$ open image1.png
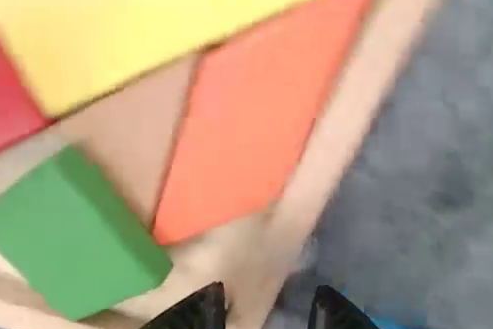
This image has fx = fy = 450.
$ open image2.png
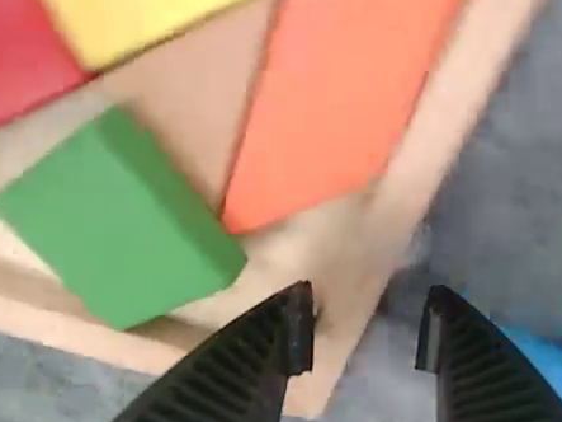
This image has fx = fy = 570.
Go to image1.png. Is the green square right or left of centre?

left

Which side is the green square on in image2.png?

left

